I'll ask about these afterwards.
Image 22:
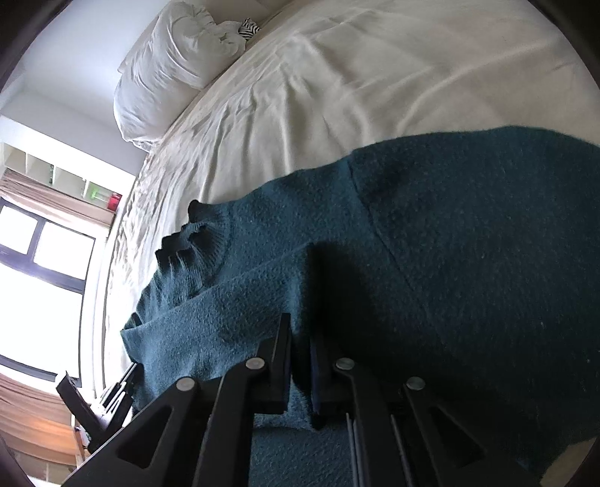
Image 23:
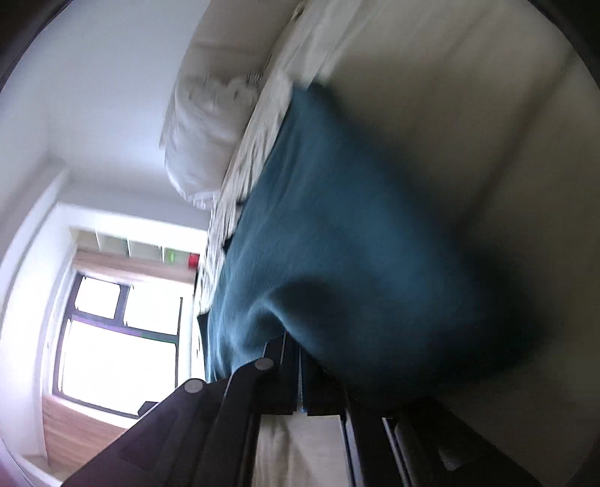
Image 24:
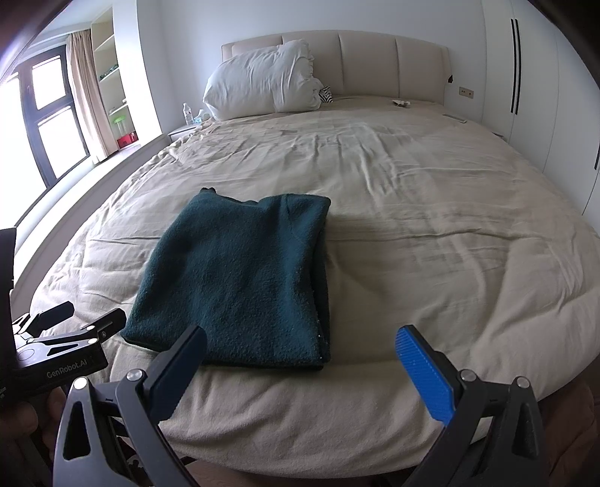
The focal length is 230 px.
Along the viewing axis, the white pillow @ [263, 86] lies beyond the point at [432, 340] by 749 mm.
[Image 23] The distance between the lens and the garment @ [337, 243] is 110 mm.
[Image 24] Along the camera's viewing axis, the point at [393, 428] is 145 mm out.
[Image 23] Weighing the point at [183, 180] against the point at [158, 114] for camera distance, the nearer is the point at [183, 180].
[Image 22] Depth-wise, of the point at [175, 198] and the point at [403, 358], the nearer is the point at [403, 358].
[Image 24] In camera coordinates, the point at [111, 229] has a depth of 422 mm.
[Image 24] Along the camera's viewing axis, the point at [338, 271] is 273 mm out.
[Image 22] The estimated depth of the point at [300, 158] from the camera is 168 mm.
